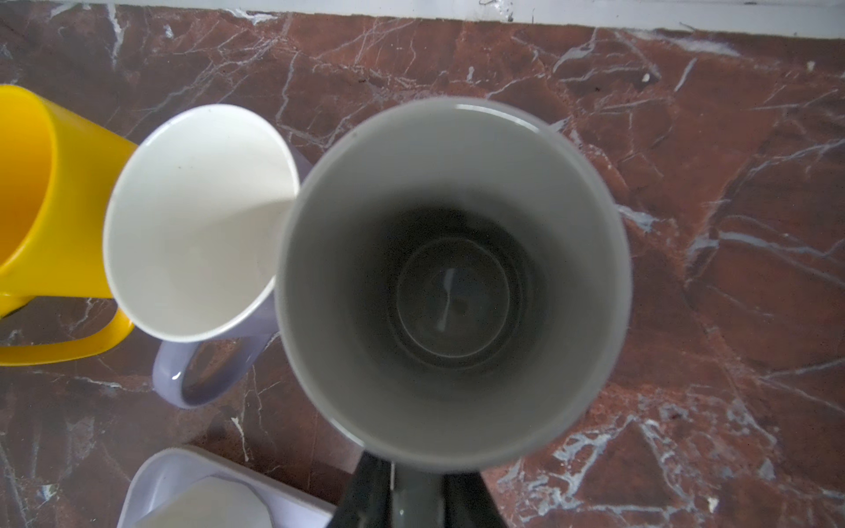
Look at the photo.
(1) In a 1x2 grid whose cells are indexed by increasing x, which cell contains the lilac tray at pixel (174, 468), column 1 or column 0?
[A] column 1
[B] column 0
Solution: [B] column 0
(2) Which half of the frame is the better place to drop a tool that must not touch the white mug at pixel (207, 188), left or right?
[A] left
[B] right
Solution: [B] right
